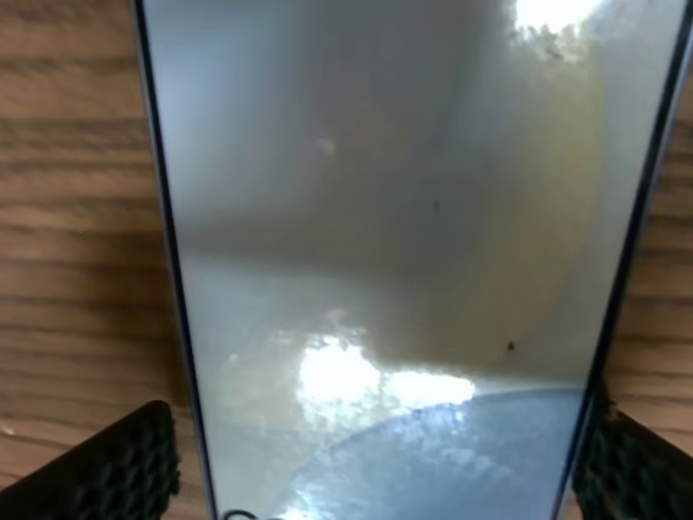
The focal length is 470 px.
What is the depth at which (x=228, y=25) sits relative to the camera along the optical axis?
0.231ft

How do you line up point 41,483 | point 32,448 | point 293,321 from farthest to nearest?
1. point 32,448
2. point 293,321
3. point 41,483

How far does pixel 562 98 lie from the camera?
69 millimetres

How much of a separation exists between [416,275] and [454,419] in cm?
3.3

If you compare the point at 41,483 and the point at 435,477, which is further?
the point at 435,477

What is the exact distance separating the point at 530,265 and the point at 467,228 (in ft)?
0.043

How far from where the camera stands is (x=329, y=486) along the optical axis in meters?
0.105

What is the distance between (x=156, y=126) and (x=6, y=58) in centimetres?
2.6

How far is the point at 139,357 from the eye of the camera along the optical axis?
3.87 inches

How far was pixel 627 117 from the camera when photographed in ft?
0.229

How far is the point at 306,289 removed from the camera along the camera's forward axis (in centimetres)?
8.6

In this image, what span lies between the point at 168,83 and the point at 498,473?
0.099 m

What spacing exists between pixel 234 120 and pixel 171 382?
0.188ft

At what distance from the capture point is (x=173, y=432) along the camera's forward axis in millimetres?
99

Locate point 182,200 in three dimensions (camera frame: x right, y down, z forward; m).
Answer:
(-0.029, -0.010, 0.083)

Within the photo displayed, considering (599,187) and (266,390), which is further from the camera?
(266,390)

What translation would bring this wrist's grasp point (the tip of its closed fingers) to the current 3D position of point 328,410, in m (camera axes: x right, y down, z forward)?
(-0.005, -0.003, 0.002)

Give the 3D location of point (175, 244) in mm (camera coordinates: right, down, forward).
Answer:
(-31, -3, 87)

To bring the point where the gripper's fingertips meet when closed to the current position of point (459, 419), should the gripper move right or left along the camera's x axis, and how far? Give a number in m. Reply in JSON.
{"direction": "right", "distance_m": 0.022}

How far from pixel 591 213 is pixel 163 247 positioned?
7.5 cm

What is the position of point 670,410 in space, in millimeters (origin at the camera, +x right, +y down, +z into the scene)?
(65, 30, 91)

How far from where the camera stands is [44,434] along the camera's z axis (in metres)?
0.110

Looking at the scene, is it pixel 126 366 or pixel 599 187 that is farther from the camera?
pixel 126 366

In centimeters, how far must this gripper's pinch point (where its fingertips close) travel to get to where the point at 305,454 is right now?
1.5

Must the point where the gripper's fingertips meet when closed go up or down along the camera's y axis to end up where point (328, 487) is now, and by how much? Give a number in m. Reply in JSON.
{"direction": "down", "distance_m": 0.017}

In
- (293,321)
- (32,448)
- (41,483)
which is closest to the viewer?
(41,483)

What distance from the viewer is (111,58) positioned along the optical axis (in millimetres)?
75
